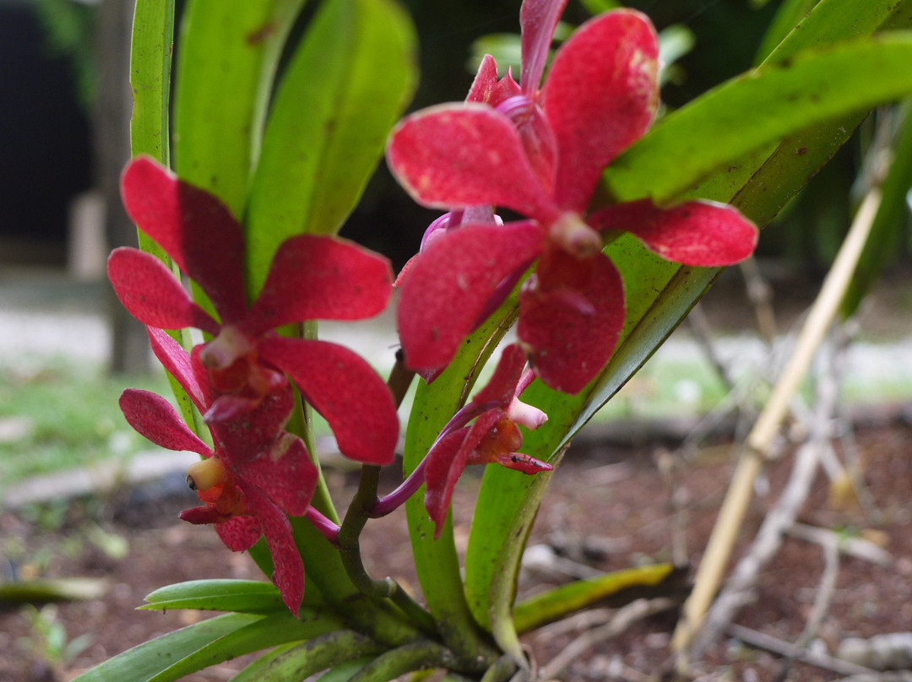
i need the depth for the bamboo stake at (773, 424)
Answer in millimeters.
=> Roughly 358 millimeters from the viewpoint.
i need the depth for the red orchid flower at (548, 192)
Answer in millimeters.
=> Roughly 141 millimeters from the viewpoint.
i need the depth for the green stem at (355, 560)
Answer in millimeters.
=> Roughly 177 millimeters from the viewpoint.
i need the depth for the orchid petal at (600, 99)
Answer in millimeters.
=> Roughly 136 millimeters from the viewpoint.
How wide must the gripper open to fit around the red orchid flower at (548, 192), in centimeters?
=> I'd say 5.1 centimeters.
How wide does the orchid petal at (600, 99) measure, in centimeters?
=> The orchid petal at (600, 99): about 1.4 centimeters.
